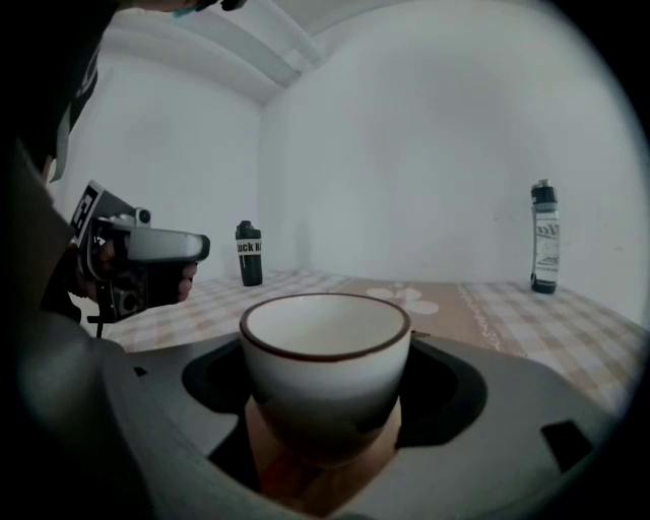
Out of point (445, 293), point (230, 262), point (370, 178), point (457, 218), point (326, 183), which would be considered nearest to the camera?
point (445, 293)

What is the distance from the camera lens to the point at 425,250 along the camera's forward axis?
40.0 cm

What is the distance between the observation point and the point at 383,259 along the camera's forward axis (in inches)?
18.50

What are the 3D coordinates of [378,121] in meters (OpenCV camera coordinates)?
(0.184, -0.472, 0.416)

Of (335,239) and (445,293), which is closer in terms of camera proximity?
(445,293)

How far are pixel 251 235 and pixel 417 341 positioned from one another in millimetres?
495

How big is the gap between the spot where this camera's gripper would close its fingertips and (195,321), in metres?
0.274

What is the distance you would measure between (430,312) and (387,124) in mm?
574

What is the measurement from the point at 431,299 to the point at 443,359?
0.296 m

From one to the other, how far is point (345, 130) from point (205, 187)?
677mm

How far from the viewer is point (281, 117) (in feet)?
2.160

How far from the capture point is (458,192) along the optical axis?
0.329m

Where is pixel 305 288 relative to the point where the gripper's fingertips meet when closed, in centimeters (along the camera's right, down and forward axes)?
(-5.2, 4.2, 32.4)

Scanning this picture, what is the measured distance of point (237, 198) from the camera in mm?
718

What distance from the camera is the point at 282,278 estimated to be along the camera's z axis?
55.6 cm

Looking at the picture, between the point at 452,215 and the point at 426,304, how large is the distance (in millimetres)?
274

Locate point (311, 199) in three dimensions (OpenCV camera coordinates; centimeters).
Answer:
(-5.9, -23.1, 60.1)

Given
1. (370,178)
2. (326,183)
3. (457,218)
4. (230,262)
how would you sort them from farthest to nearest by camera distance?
(230,262) → (326,183) → (370,178) → (457,218)

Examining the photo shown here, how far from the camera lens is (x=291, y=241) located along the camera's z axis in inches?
26.75

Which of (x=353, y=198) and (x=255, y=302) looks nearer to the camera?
(x=255, y=302)

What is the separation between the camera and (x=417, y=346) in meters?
0.060

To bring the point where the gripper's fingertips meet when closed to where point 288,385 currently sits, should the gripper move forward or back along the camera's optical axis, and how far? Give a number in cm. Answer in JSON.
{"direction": "back", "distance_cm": 5.9}

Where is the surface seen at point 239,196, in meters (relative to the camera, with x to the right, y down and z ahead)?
(-0.465, -0.320, 0.726)

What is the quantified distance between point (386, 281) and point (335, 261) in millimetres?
201

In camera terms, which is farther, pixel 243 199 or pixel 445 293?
pixel 243 199

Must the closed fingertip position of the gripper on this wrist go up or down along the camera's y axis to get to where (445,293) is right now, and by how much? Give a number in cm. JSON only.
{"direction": "down", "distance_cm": 3.3}

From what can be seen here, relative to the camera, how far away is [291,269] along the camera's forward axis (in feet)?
2.265
